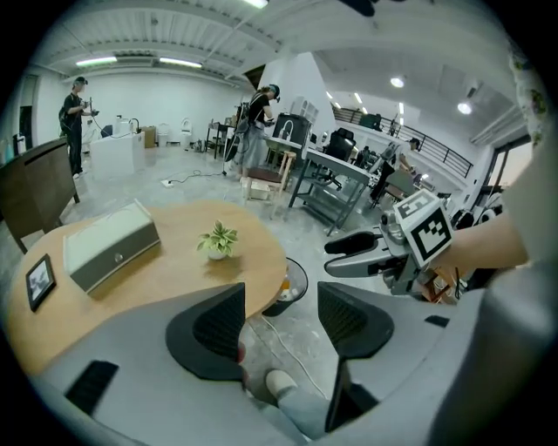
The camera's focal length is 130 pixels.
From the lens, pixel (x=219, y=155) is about 11 ft away.
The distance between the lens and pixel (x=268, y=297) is 1 ft.
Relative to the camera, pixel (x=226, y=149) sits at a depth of 8 ft.
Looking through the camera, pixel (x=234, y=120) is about 9 ft away.
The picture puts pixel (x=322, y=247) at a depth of 4 ft.
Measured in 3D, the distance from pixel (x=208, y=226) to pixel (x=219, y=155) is 12 ft.
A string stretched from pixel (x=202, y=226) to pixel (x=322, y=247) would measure 4 ft.
